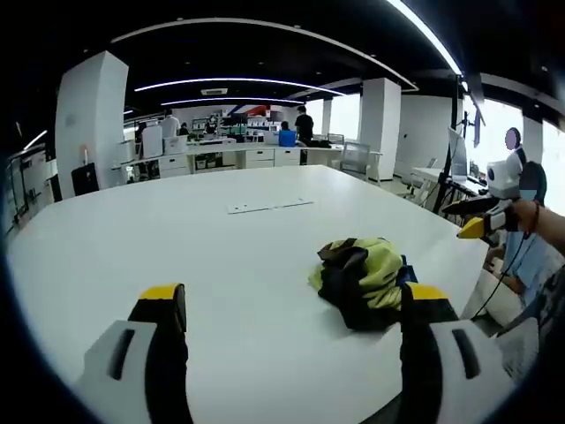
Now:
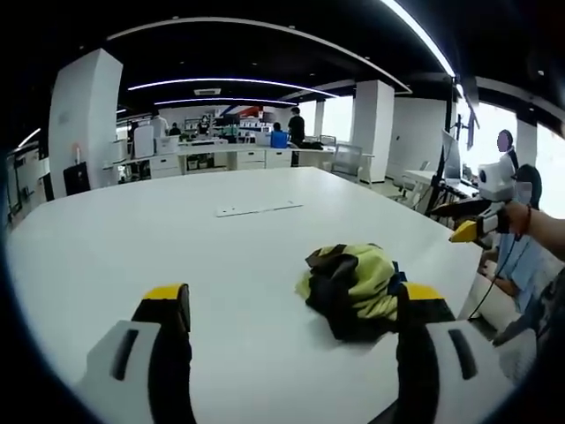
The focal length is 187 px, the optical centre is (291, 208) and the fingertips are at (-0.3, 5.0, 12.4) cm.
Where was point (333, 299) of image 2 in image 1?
[345, 290]
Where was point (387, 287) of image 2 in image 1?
[395, 279]
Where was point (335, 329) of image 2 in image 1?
[346, 319]
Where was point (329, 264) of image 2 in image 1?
[340, 257]
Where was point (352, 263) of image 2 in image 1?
[362, 255]
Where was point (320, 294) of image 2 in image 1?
[331, 285]
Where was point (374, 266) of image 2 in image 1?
[383, 258]
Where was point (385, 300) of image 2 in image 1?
[393, 291]
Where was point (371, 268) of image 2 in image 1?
[380, 261]
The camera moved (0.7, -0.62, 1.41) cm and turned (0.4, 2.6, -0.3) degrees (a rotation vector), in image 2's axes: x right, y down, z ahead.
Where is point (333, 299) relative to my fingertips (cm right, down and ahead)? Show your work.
In image 1: (345, 290)
Lens distortion: small
Without the rotation = (345, 290) rotated by (-0.4, -2.6, 0.3) degrees = (336, 291)
Parallax in y = 291 - 299 = -8 px, too small to triangulate
Depth by eye ≈ 22.7 cm
Right of the camera ≈ 5.8 cm
Down from the camera ≈ 12.5 cm
From the fingertips = (right, down, depth) - fingertips = (5.8, 12.5, 22.7) - (-0.3, 5.0, 12.4) = (6.1, 7.5, 10.3) cm
Is that point where the fingertips would close? no
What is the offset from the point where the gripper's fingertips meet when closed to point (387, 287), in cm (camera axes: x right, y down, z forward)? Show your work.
In image 1: (395, 279)
Lens distortion: too large to triangulate
Depth by eye ≈ 24.6 cm
Right of the camera ≈ 15.1 cm
Down from the camera ≈ 12.5 cm
From the fingertips = (right, down, depth) - fingertips = (15.1, 12.5, 24.6) - (-0.3, 5.0, 12.4) = (15.4, 7.5, 12.2) cm
Is that point where the fingertips would close? no
